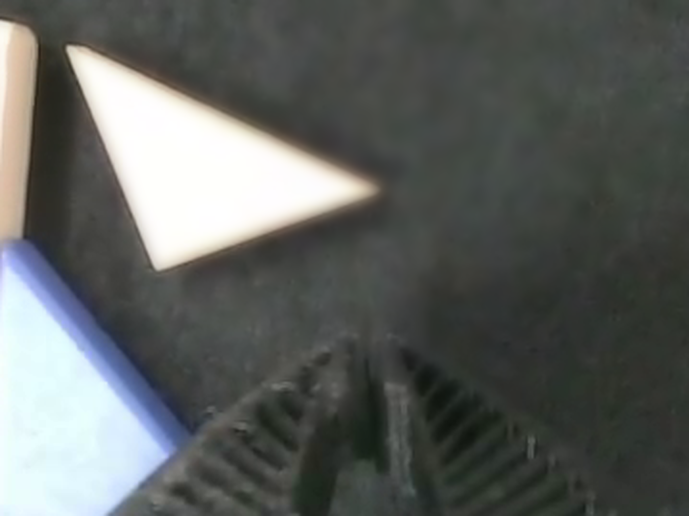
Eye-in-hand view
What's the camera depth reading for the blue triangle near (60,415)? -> 13.7 cm
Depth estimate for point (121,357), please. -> 14.0 cm
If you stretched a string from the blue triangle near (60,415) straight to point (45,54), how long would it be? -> 5.5 cm
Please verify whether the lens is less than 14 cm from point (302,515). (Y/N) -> Y
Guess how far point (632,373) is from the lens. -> 13.4 cm
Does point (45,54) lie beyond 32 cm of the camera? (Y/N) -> N
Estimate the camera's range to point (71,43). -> 14.0 cm
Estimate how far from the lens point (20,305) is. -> 13.6 cm
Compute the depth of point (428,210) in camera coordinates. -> 13.5 cm
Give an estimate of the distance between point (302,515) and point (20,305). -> 6.2 cm
